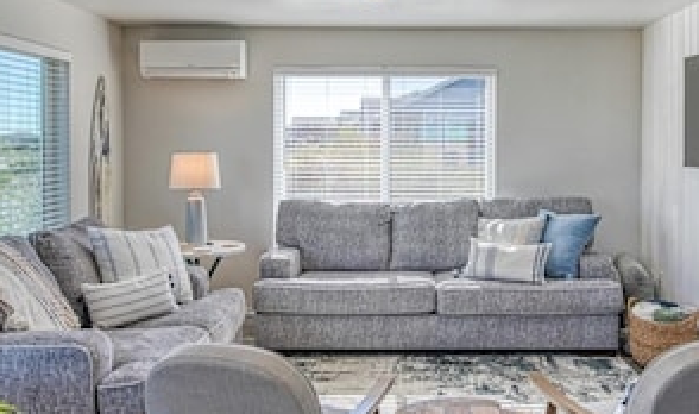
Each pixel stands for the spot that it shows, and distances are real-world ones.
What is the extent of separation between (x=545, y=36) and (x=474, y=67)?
1.92ft

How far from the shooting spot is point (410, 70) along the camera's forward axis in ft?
22.5

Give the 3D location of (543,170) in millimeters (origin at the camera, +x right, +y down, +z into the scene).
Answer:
(1489, -281, 6881)

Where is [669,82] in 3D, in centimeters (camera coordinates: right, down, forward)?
(220, -86, 615)

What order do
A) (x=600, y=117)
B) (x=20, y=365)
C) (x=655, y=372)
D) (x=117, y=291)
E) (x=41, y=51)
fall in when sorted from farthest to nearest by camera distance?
1. (x=600, y=117)
2. (x=41, y=51)
3. (x=117, y=291)
4. (x=20, y=365)
5. (x=655, y=372)

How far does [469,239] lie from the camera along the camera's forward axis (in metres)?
6.45

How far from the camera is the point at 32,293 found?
3.97 metres

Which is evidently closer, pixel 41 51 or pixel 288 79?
pixel 41 51

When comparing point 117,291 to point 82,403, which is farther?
point 117,291

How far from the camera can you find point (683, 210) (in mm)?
5881

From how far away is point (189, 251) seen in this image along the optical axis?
588 centimetres

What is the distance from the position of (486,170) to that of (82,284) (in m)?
3.43

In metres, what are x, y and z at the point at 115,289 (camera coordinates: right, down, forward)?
(-1.16, 0.41, 4.55)

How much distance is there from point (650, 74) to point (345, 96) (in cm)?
227

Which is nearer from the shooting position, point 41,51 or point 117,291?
point 117,291

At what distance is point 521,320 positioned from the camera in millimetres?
5683

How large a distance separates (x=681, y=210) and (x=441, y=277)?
166cm

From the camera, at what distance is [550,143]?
6.87 m

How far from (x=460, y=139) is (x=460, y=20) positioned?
1.00 meters

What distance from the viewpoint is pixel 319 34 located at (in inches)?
270

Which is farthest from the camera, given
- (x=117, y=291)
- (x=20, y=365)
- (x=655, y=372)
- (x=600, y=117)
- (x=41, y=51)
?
(x=600, y=117)

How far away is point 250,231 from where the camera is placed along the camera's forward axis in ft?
22.8

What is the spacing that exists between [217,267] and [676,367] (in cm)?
499
